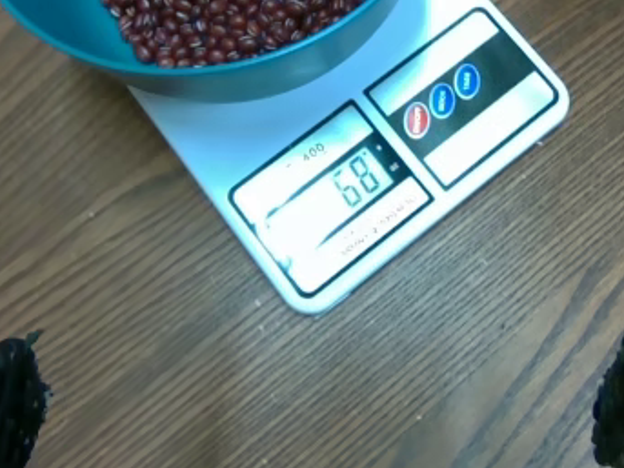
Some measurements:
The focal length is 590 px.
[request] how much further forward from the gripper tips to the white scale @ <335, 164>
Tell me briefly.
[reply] Around 15 centimeters forward.
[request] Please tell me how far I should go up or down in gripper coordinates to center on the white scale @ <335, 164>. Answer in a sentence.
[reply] Shift 4 centimeters down.
